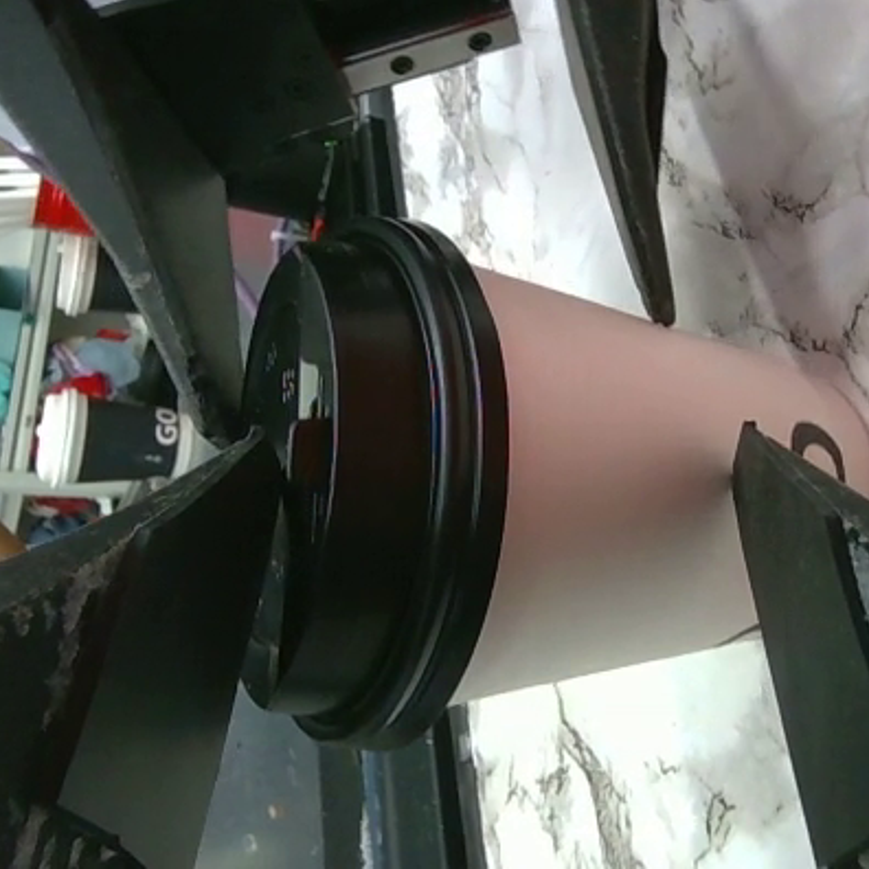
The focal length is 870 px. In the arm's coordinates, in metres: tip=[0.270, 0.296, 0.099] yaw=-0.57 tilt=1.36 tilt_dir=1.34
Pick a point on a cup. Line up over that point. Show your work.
Cup: at (604, 475)
Spot straight below the gripper: (506, 460)
Gap right in the image ≈ 0.018 m
Gap up in the image ≈ -0.004 m
Image right, in the arm's axes = (cos(yaw), sin(yaw)) = (cos(-0.57), sin(-0.57)) = (0.842, -0.540)
Image up, in the arm's axes = (-sin(yaw), cos(yaw)) = (0.540, 0.842)
Move = gap right * image right + gap up * image up = 0.018 * (0.842, -0.540) + (-0.004) * (0.540, 0.842) = (0.013, -0.013) m
Target = tip + move = (0.270, 0.296) + (0.013, -0.013) = (0.283, 0.283) m
Distance to move = sqrt(0.013^2 + (-0.013)^2) = 0.018 m
Lined up to begin with (within 0.02 m)? 0.018 < 0.02, so yes
